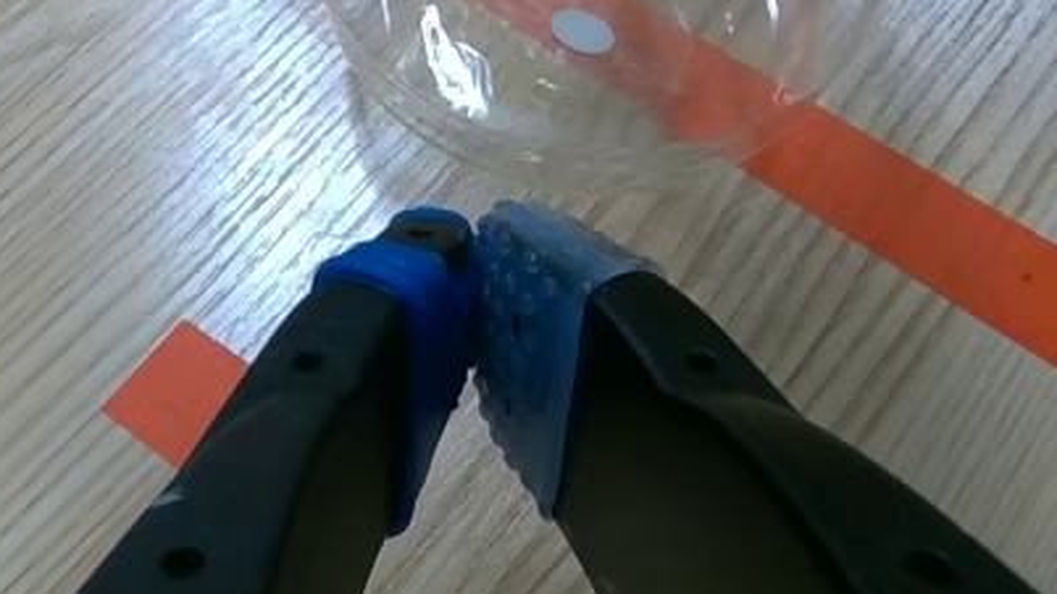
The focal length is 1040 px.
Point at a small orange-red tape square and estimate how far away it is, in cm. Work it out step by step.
Pixel: (164, 406)
Opposite edges: (140, 438), (214, 339)
Span in pixels = √((214 − 140)² + (438 − 339)²) = 124 px
True span ≈ 2.0 cm
Distance = focal length × true span / span in pixels = 1040 × 2.0 / 124 = 16.8 cm
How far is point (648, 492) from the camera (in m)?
0.092
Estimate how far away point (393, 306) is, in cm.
10.4
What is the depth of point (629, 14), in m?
0.197
